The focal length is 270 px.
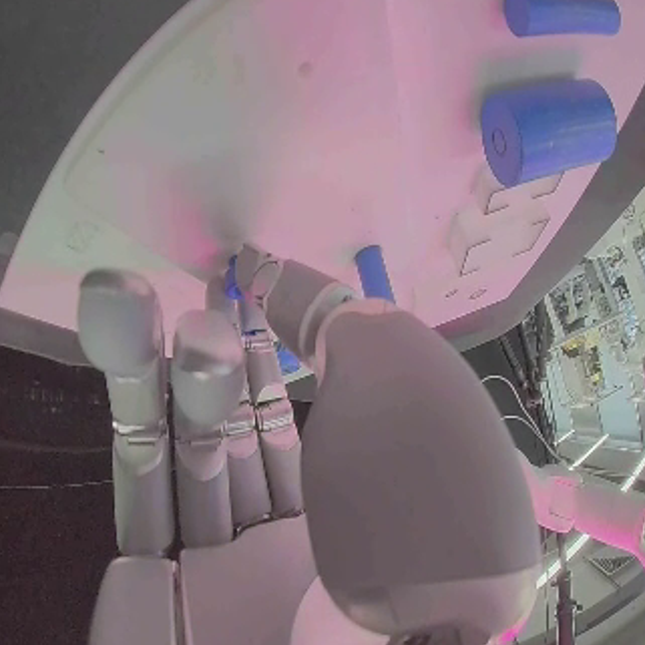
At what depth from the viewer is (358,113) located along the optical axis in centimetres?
9.0

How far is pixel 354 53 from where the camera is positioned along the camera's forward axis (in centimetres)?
7.0

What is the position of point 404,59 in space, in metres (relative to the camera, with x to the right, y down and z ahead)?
(0.028, -0.074, 0.076)

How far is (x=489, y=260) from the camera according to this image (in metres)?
0.18

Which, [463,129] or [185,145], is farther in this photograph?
[463,129]

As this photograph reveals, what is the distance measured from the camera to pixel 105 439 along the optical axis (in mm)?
531

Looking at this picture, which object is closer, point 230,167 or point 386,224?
point 230,167

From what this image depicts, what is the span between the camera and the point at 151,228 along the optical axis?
3.88 inches

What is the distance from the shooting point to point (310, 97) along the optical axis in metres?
0.08

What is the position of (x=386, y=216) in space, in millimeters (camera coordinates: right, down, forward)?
(35, -48, 144)

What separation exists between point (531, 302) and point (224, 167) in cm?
59.0

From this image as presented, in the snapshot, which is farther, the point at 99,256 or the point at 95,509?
the point at 95,509

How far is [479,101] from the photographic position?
9.3 cm

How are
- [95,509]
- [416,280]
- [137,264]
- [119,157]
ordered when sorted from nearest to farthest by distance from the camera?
[119,157] → [137,264] → [416,280] → [95,509]

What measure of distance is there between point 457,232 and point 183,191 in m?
0.16

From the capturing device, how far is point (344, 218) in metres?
0.14

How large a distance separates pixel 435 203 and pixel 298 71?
0.11 meters

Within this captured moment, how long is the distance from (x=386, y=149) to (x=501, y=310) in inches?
17.42

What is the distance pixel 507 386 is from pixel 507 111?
2.769 feet

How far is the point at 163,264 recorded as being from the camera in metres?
0.13

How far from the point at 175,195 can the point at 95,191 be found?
31 millimetres

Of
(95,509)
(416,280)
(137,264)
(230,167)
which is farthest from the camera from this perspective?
(95,509)

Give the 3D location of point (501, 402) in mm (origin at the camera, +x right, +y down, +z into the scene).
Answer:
(552, 187, 709)
